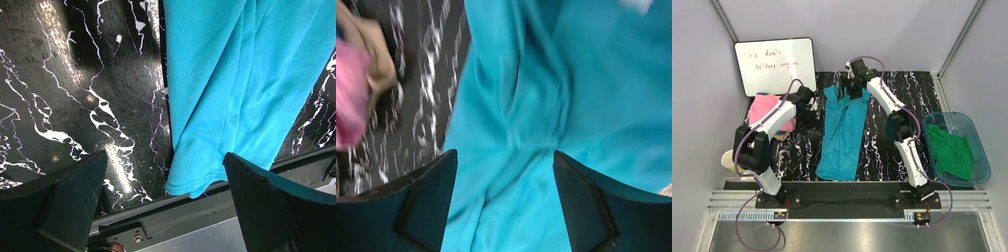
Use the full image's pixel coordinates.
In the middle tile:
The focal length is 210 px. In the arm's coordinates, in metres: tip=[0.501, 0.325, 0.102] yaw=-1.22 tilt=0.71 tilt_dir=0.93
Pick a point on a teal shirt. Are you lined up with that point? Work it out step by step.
Teal shirt: pixel (520, 132)
Going straight down, the gripper lands at: (530, 131)
Gap right in the picture: about -0.010 m
Gap up in the picture: about -0.002 m
Picture right, in the arm's axes = (cos(yaw), sin(yaw)) = (cos(-1.22), sin(-1.22)) = (0.344, -0.939)
Picture up, in the arm's axes = (-sin(yaw), cos(yaw)) = (0.939, 0.344)
Move = gap right * picture right + gap up * picture up = -0.010 * (0.344, -0.939) + (-0.002) * (0.939, 0.344) = (-0.005, 0.009) m
New position = tip + move = (0.501, 0.325) + (-0.005, 0.009) = (0.496, 0.334) m
Length of the move = sqrt((-0.005)^2 + 0.009^2) = 0.010 m
Lined up (within 0.02 m)? 0.010 < 0.02, so yes
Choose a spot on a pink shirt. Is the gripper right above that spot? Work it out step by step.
Pink shirt: pixel (349, 94)
Going straight down, the gripper lands at: (530, 131)
Gap right in the picture: about -0.256 m
Gap up in the picture: about 0.027 m
Picture right, in the arm's axes = (cos(yaw), sin(yaw)) = (cos(-1.22), sin(-1.22)) = (0.344, -0.939)
Picture up, in the arm's axes = (-sin(yaw), cos(yaw)) = (0.939, 0.344)
Move = gap right * picture right + gap up * picture up = -0.256 * (0.344, -0.939) + 0.027 * (0.939, 0.344) = (-0.063, 0.250) m
New position = tip + move = (0.501, 0.325) + (-0.063, 0.250) = (0.438, 0.575) m
Length of the move = sqrt((-0.063)^2 + 0.250^2) = 0.258 m
Lined up (within 0.02 m)? 0.258 >= 0.02, so no
